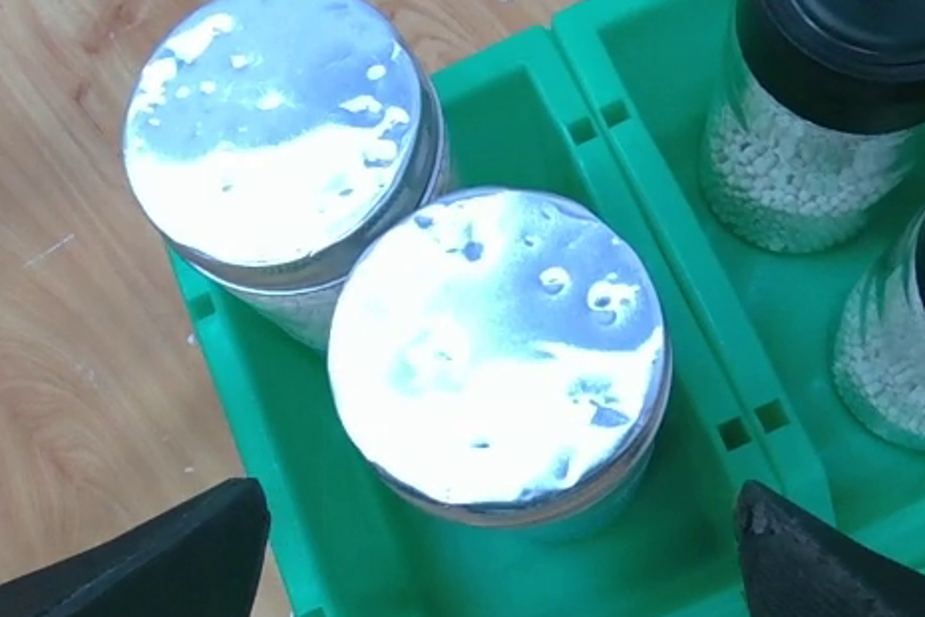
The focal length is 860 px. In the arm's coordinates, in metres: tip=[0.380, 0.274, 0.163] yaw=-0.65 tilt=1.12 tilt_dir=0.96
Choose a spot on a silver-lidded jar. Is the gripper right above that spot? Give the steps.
Silver-lidded jar: pixel (283, 124)
Spot straight below the gripper: (490, 498)
Offset right in the image ≈ -0.036 m
Offset up in the image ≈ 0.064 m
Image right, in the arm's axes = (cos(yaw), sin(yaw)) = (cos(-0.65), sin(-0.65)) = (0.796, -0.605)
Image up, in the arm's axes = (-sin(yaw), cos(yaw)) = (0.605, 0.796)
Move = offset right · image right + offset up · image up = -0.036 · (0.796, -0.605) + 0.064 · (0.605, 0.796) = (0.010, 0.073) m
New position = tip + move = (0.380, 0.274) + (0.010, 0.073) = (0.390, 0.347) m
Distance to move = √(0.010² + 0.073²) = 0.074 m
Lined up (within 0.02 m)? 0.074 ≥ 0.02, so no
